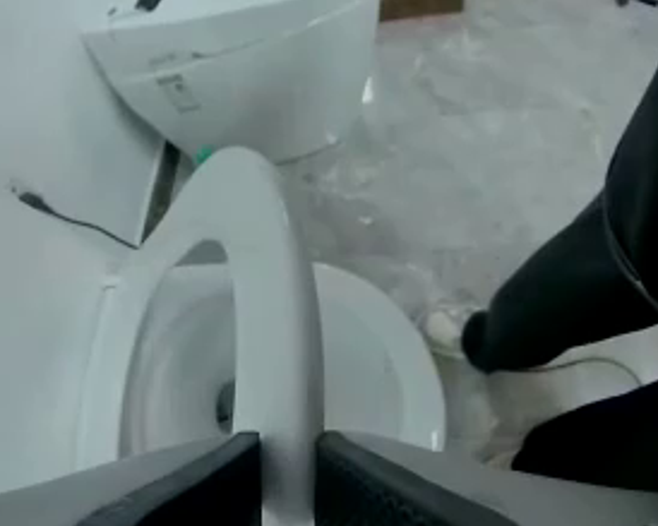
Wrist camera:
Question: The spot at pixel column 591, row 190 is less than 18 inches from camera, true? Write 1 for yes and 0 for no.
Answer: 0

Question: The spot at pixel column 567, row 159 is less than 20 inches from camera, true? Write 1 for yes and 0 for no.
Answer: 0

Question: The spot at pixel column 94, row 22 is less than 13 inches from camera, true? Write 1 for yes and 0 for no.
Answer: 0

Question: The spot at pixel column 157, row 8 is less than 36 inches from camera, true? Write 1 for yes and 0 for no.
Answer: 1

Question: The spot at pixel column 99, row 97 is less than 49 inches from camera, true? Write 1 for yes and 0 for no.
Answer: 1

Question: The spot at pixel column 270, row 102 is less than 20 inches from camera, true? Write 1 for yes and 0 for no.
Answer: 0

